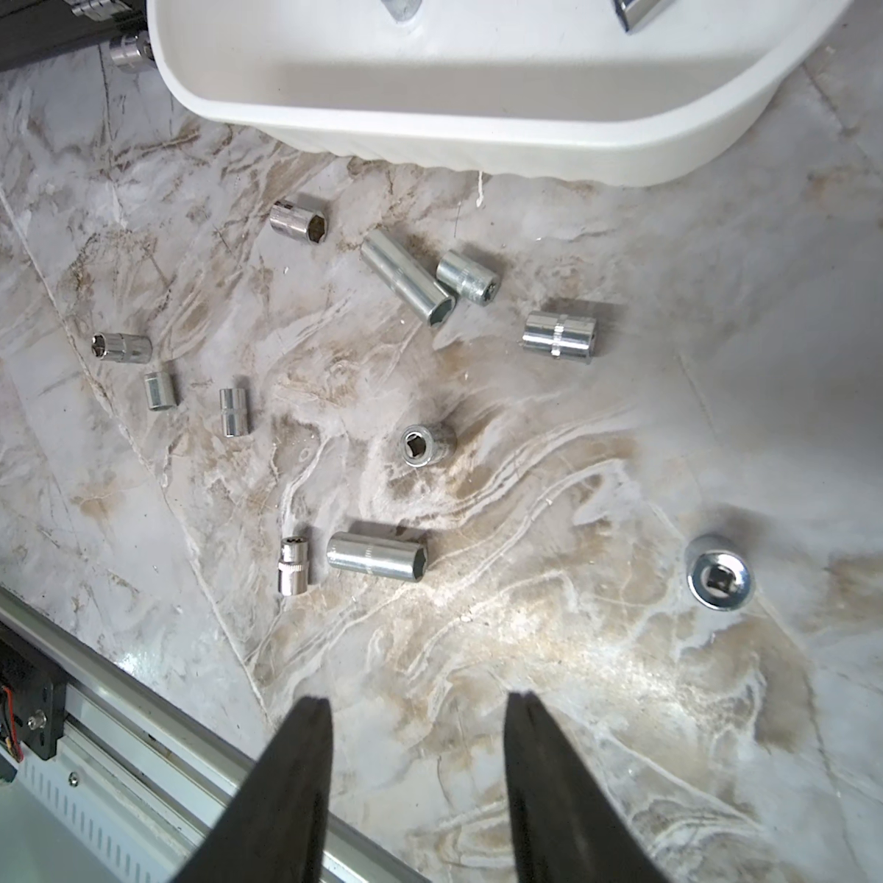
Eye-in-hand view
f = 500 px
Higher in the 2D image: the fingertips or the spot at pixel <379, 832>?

In the 2D image, the fingertips appear higher than the spot at pixel <379, 832>.

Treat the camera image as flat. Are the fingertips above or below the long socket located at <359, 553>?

In the camera image, the fingertips are below the long socket located at <359, 553>.

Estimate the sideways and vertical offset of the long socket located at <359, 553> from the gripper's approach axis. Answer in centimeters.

It's 3.1 cm to the left and 6.2 cm down in the gripper's frame.

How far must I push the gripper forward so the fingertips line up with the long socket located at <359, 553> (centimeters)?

Around 12.4 cm forward.

